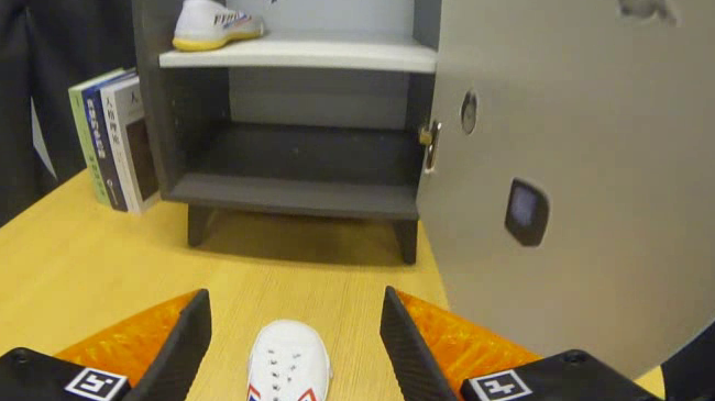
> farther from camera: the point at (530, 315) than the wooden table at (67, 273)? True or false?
false
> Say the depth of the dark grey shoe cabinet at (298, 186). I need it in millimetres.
approximately 464 millimetres
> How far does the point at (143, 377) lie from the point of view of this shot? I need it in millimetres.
approximately 72 millimetres
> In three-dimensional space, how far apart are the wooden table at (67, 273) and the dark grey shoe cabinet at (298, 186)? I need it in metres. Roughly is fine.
approximately 0.38 metres
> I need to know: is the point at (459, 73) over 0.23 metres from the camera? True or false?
true
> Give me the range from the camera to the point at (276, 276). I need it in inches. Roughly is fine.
approximately 18 inches
